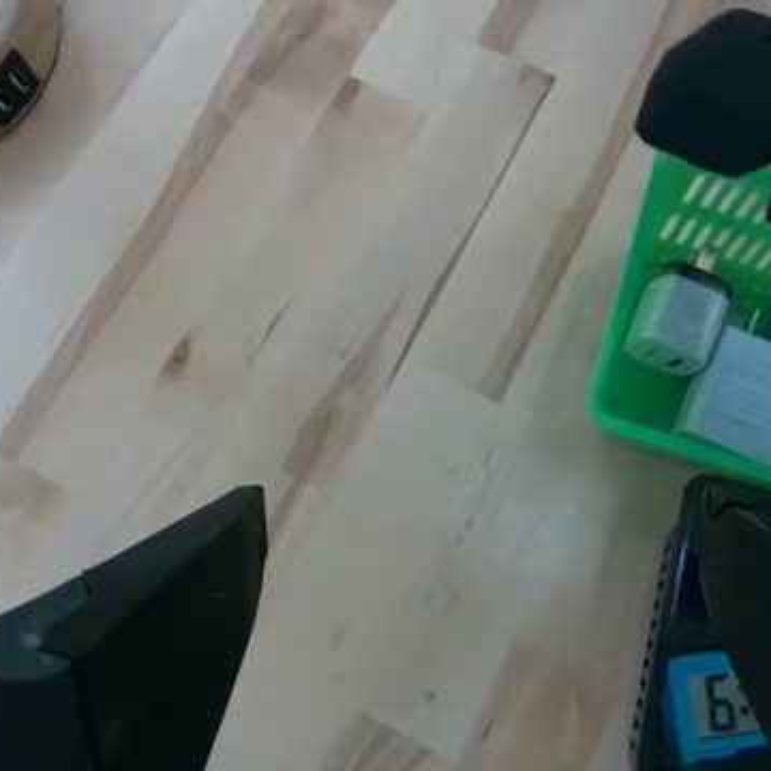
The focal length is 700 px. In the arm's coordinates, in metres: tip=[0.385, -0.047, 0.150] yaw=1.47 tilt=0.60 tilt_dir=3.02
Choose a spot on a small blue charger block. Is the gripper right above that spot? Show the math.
Small blue charger block: at (709, 718)
Going straight down, the gripper lands at: (441, 549)
Error right in the image ≈ 0.093 m
Error up in the image ≈ -0.059 m
Image right, in the arm's axes = (cos(yaw), sin(yaw)) = (cos(1.47), sin(1.47)) = (0.101, 0.995)
Image up, in the arm's axes = (-sin(yaw), cos(yaw)) = (-0.995, 0.101)
Move = error right × image right + error up × image up = 0.093 × (0.101, 0.995) + (-0.059) × (-0.995, 0.101) = (0.068, 0.087) m
New position = tip + move = (0.385, -0.047) + (0.068, 0.087) = (0.453, 0.040) m
Length of the move = √(0.068² + 0.087²) = 0.110 m
Lined up (within 0.02 m)? 0.110 ≥ 0.02, so no
